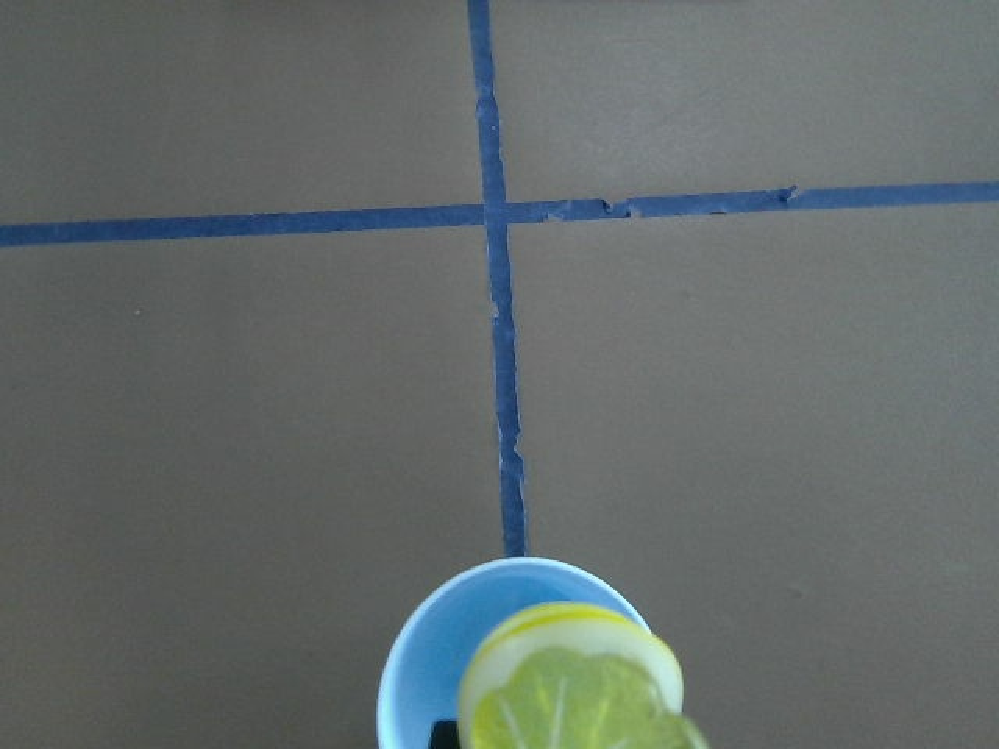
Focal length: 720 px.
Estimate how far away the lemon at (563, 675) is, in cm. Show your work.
Real span ≈ 4.3 cm
Endpoints: (464, 675), (681, 675)
Span in pixels = 681 - 464 = 217 px
Distance from the camera = focal length * real span / span in pixels = 720 * 4.3 / 217 = 14.3 cm
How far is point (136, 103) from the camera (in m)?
0.33
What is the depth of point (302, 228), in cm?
31.1
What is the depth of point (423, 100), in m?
0.33
